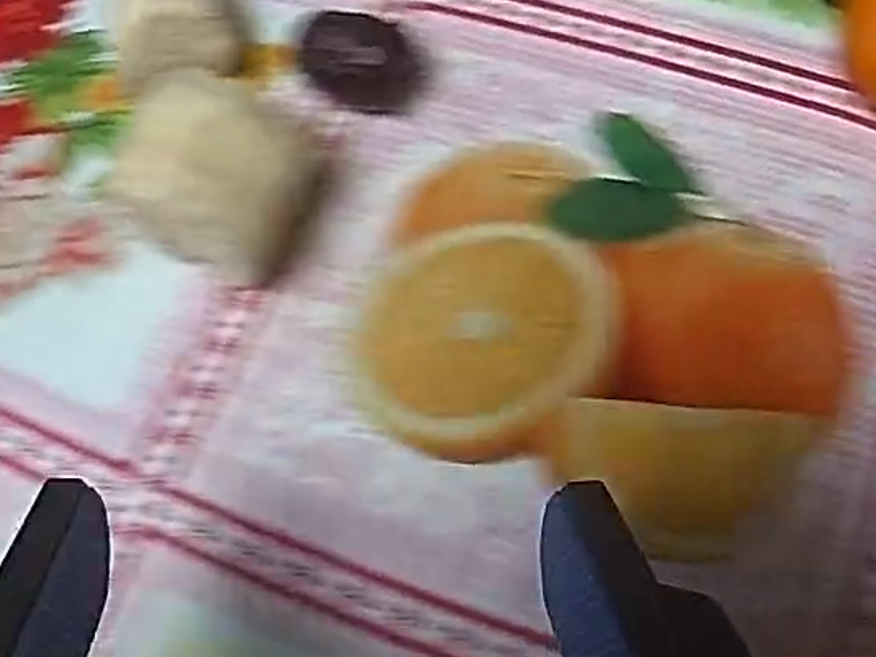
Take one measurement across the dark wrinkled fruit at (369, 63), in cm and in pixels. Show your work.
Physical span ≈ 2.5 cm
Opposite edges: (300, 40), (419, 80)
Apparent span = √((419 − 300)² + (80 − 40)²) = 126 px
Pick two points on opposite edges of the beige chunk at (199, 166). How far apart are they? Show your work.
Physical span ≈ 3.4 cm
Opposite edges: (125, 129), (301, 217)
Apparent span = √((301 − 125)² + (217 − 129)²) = 197 px
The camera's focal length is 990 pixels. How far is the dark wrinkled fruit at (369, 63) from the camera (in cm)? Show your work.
Distance = focal length × physical span / apparent span = 990 × 2.5 / 126 = 19.6 cm
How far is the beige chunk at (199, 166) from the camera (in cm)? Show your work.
Distance = focal length × physical span / apparent span = 990 × 3.4 / 197 = 17.1 cm
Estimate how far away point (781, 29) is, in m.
0.190
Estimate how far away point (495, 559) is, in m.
0.149
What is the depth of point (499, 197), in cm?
18.2
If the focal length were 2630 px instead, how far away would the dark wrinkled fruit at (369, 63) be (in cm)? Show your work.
Distance = focal length × physical span / apparent span = 2630 × 2.5 / 126 = 52.2 cm
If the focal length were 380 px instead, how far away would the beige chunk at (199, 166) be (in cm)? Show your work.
Distance = focal length × physical span / apparent span = 380 × 3.4 / 197 = 6.6 cm
